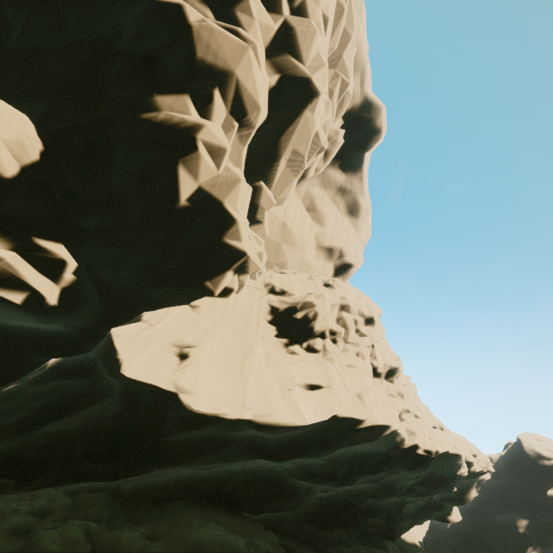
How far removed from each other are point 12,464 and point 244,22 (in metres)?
15.6

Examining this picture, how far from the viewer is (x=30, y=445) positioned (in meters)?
5.50

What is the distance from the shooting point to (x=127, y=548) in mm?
9117

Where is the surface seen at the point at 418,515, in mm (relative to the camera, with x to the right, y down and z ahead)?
(12064, 20278, 23469)

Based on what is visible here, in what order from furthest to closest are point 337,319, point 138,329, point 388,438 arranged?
point 337,319 → point 388,438 → point 138,329

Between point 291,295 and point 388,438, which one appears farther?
point 291,295

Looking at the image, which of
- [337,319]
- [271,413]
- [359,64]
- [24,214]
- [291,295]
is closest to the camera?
[271,413]

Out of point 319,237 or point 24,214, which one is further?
point 319,237

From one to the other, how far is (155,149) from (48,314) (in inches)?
258

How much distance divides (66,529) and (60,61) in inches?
610

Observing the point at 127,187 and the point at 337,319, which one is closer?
the point at 127,187

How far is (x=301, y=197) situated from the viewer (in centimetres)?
2312

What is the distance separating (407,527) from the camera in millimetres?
23828

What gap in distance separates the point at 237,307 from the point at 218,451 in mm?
5990

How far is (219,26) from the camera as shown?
1018cm

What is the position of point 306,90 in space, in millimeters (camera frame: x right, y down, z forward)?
(1507, -9412, 13977)

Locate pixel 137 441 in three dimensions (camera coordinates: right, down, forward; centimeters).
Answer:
(-299, 357, 597)

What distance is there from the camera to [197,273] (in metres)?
11.0

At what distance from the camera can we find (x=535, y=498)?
44.0 metres

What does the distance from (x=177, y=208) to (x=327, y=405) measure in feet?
27.2

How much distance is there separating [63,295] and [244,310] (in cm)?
644

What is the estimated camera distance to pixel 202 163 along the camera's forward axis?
33.4 feet

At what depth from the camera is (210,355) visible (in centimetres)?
753
